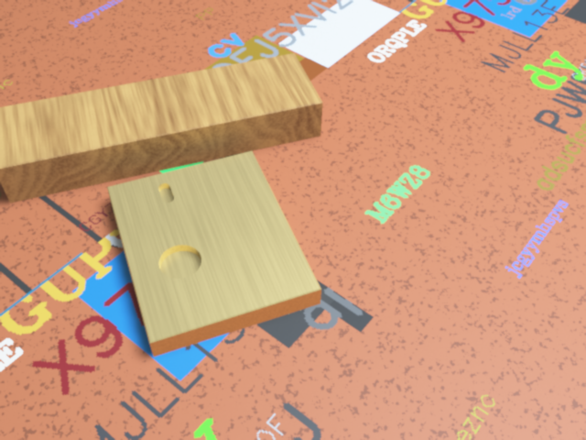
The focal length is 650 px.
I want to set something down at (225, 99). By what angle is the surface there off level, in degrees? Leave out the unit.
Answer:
0
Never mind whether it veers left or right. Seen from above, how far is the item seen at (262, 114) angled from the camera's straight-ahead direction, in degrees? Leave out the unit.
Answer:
71
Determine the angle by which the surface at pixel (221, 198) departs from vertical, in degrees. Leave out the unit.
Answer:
90
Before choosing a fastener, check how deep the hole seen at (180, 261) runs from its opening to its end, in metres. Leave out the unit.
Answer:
0.005
